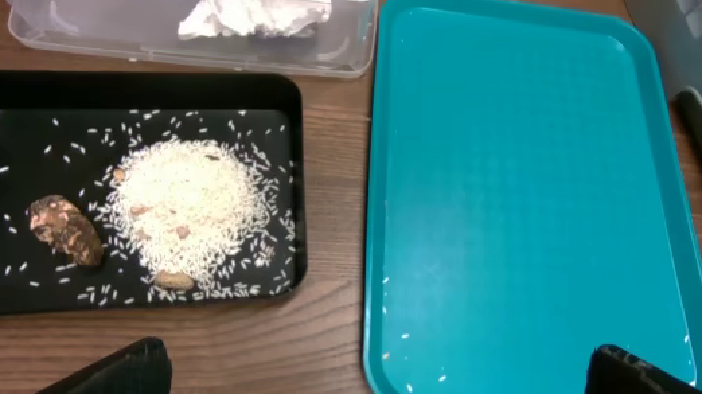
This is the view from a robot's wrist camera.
Operator: Where is the shallow black rectangular plastic tray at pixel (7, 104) left-right relative to the gripper fingers, and how far? No need to be exact.
Robot: 30 cm to the left
Operator: Forward distance along the tool axis, fingertips to the shallow black rectangular plastic tray? No need to be exact.
Robot: 28 cm
